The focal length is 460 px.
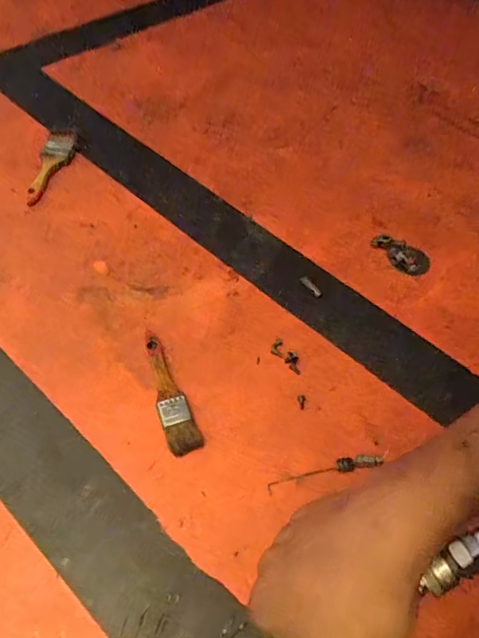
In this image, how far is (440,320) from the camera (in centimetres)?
63.7

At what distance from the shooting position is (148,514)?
1.548 feet

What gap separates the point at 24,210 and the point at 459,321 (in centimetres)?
68.6

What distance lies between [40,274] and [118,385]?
8.96 inches

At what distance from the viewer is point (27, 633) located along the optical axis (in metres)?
0.408

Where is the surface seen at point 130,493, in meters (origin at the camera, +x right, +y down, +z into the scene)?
(-0.116, 0.188, 0.484)

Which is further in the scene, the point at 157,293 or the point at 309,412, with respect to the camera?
the point at 157,293

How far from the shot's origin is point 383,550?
206 mm

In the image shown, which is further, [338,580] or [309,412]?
[309,412]

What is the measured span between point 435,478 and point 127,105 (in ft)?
3.230

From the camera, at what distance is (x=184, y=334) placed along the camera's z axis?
622 mm

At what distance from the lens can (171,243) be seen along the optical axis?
703mm

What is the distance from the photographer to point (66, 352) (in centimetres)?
59.5

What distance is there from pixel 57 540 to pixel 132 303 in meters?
0.309

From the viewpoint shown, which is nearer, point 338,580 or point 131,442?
point 338,580

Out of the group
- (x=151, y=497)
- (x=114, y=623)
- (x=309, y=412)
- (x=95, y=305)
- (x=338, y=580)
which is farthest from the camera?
(x=95, y=305)

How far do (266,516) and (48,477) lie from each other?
0.239m

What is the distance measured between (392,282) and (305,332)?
0.172 meters

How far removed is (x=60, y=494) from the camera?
482 mm

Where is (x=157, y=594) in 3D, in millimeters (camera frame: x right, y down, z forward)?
(-79, 267, 429)

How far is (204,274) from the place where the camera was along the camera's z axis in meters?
0.682

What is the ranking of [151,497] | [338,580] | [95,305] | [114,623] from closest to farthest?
[338,580], [114,623], [151,497], [95,305]

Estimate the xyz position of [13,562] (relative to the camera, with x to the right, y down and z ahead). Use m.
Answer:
(-0.221, 0.239, 0.442)
